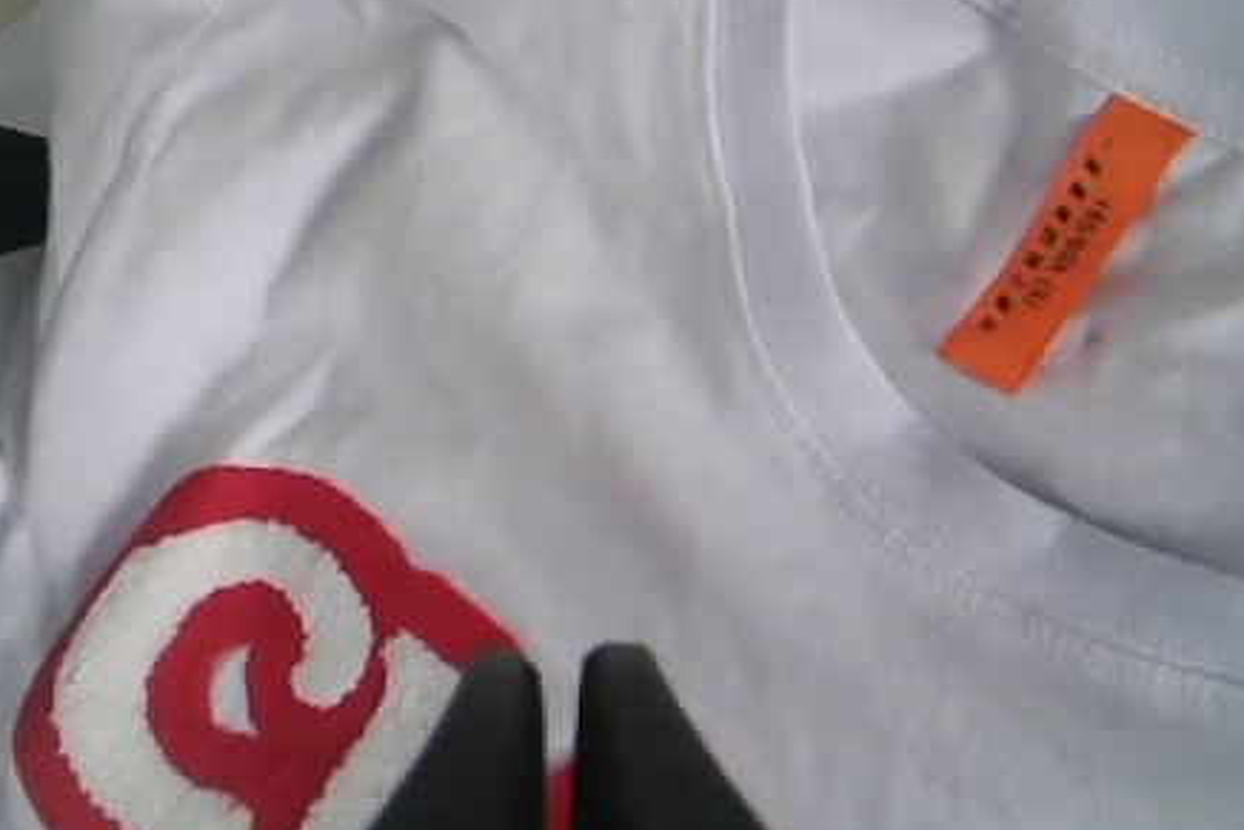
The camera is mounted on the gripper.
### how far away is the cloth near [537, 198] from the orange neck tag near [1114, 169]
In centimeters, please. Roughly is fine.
10

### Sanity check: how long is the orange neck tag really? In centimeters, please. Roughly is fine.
5

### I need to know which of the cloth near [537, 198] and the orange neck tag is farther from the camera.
cloth

